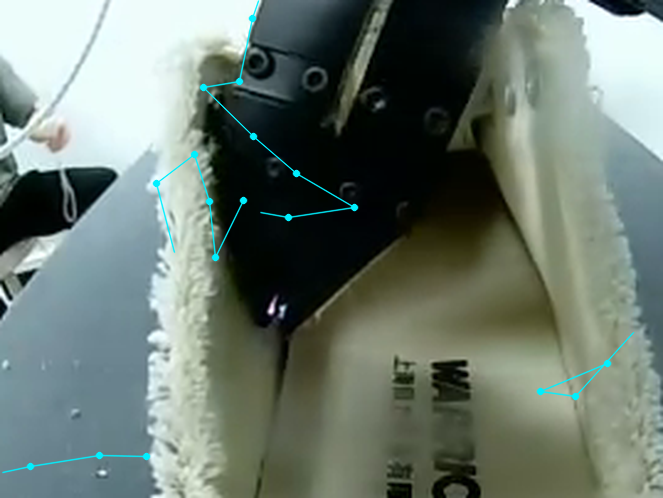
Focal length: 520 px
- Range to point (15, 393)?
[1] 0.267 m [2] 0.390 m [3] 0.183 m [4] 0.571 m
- 3
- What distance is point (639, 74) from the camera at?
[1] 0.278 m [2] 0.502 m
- 1
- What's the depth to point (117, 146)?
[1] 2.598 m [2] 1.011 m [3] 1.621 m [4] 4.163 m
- 3
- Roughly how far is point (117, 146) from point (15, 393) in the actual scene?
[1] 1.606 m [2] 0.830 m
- 1
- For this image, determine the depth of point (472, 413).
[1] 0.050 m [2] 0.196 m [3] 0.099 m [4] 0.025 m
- 3
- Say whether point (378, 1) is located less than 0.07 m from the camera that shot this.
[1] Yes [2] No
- 2
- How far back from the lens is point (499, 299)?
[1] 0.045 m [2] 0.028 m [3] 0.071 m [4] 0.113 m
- 4
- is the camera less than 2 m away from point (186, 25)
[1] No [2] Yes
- 2
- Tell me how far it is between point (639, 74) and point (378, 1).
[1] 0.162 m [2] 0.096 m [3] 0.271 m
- 3
